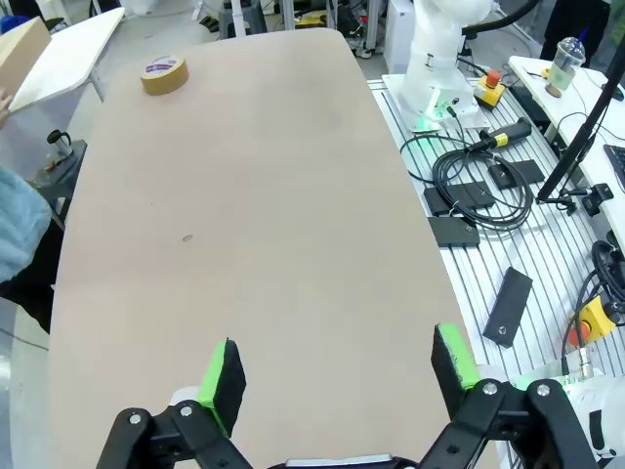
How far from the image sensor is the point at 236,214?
1.693 feet

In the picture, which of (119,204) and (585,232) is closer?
(119,204)

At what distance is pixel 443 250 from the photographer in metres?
0.65

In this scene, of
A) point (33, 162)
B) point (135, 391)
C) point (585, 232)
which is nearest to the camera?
point (135, 391)

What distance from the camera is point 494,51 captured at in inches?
97.39

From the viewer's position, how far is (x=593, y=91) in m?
0.84

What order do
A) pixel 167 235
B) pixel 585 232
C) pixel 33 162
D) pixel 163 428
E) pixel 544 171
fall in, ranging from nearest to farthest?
pixel 163 428 → pixel 167 235 → pixel 585 232 → pixel 544 171 → pixel 33 162

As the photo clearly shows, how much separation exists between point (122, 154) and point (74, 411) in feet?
1.50

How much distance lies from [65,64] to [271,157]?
0.90 meters

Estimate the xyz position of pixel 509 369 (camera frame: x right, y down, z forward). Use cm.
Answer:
(35.0, 22.9, 52.4)

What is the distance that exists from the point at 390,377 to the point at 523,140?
754 mm

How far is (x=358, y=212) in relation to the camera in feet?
1.68

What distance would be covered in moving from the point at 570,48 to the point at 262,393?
107.6 centimetres

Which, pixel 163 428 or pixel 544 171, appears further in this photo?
pixel 544 171

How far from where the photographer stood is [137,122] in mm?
635

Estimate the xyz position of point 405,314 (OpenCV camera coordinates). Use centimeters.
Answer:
(12.3, 9.6, 43.7)

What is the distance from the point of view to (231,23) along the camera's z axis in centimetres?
210.8

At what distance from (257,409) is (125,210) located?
37.6 centimetres

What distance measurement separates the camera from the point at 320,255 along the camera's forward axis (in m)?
0.48

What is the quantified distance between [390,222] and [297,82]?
1.215 ft

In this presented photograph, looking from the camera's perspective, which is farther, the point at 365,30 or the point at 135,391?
the point at 365,30

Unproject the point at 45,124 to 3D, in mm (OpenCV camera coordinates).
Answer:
(-2048, -887, 2083)

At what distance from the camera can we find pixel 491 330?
21.69 inches
